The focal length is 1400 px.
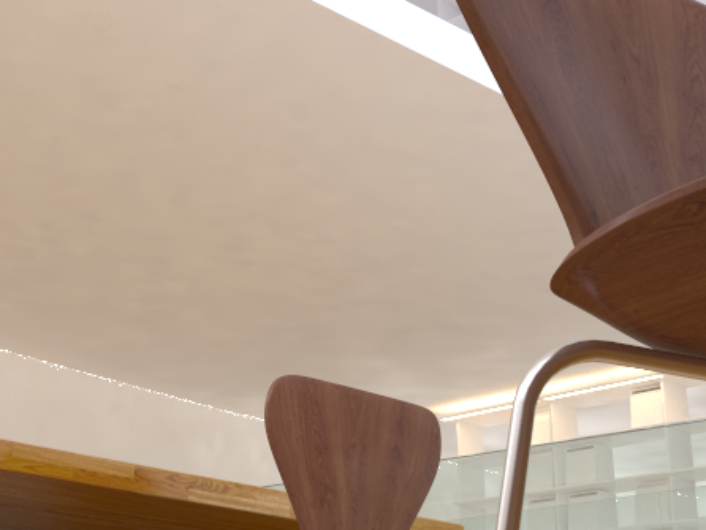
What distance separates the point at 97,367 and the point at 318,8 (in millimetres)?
4979

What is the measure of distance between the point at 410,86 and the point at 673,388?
14.8ft

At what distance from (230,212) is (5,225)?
4.23ft

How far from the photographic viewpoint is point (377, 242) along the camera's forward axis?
26.0ft

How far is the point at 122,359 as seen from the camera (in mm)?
9905

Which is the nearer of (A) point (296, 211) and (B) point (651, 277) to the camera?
(B) point (651, 277)

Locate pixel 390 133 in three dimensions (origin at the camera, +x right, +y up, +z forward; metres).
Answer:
(0.17, 0.62, 6.73)

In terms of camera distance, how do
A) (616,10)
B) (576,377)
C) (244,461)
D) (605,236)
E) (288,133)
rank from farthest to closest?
(244,461), (576,377), (288,133), (616,10), (605,236)

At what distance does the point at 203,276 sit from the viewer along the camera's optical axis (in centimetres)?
848

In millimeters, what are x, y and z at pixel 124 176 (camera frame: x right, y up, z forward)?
(-1187, 461, 7221)

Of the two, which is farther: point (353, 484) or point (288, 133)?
point (288, 133)

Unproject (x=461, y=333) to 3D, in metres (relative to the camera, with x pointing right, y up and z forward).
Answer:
(0.69, -0.44, 9.22)

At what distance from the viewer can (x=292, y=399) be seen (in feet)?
6.89

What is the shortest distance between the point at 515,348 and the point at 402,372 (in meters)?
0.92

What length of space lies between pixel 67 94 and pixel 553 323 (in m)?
3.81

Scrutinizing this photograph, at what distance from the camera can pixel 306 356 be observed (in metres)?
9.79

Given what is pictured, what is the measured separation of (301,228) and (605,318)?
7.02 metres

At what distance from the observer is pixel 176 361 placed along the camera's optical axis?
9.96m

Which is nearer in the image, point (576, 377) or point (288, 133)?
point (288, 133)

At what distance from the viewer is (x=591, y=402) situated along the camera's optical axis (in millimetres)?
10549

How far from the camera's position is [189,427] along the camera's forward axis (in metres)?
10.8

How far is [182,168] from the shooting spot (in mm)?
7129

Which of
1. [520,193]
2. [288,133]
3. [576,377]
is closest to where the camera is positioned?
[288,133]
